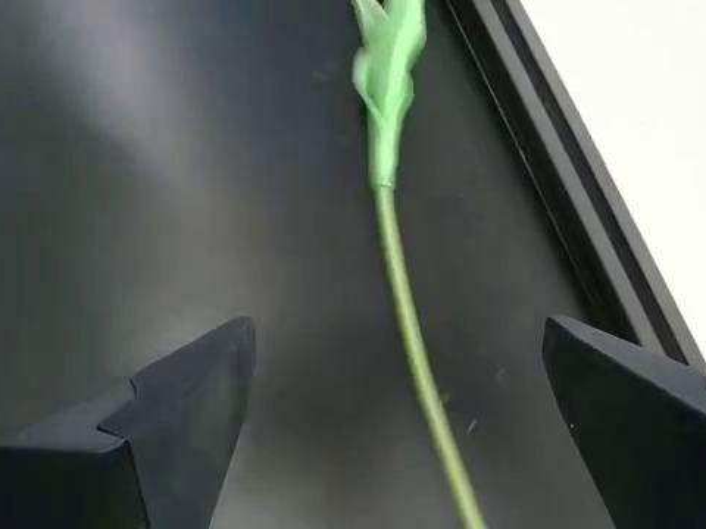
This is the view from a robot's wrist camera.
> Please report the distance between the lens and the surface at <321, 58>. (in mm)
~209 mm
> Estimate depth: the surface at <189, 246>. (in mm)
~191 mm
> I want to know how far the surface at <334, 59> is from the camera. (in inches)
~8.2 in
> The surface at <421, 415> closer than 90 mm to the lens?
no
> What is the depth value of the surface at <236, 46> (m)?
~0.210 m
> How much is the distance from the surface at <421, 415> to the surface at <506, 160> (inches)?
~4.3 in
